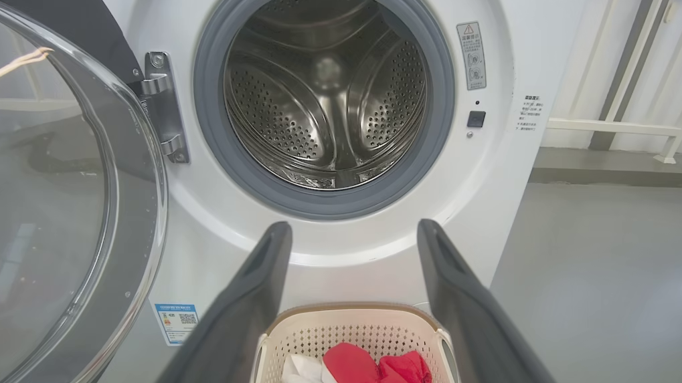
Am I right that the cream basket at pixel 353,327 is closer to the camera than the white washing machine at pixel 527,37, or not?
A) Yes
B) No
B) No
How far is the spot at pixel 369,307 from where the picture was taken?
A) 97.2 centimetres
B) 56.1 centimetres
B) 56.1 centimetres
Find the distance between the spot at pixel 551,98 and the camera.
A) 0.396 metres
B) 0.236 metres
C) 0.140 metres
A) 0.396 metres
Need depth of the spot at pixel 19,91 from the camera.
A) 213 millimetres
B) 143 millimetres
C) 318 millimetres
A) 213 millimetres
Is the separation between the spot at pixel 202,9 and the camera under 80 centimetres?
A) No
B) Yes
B) Yes
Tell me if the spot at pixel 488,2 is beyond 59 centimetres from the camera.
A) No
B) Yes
A) No
